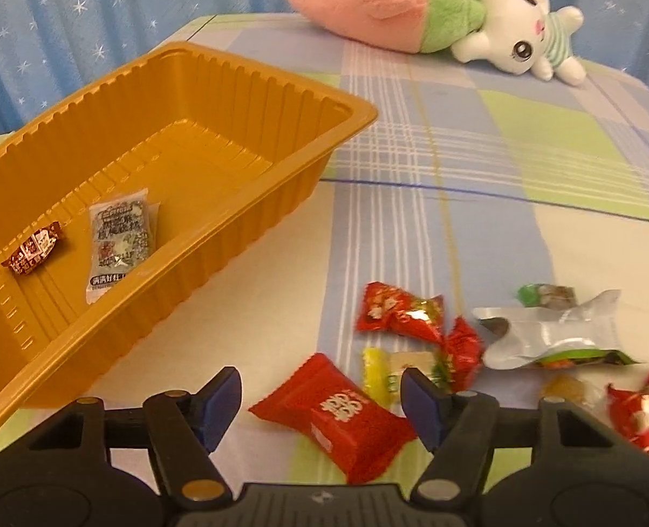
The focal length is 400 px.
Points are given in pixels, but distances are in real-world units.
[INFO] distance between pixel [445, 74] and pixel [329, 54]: 13.5 centimetres
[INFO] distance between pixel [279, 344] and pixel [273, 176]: 8.4 centimetres
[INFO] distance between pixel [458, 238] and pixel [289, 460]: 17.0 centimetres
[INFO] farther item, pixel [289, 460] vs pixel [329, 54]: Pixel [329, 54]
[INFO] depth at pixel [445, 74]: 40.5 centimetres
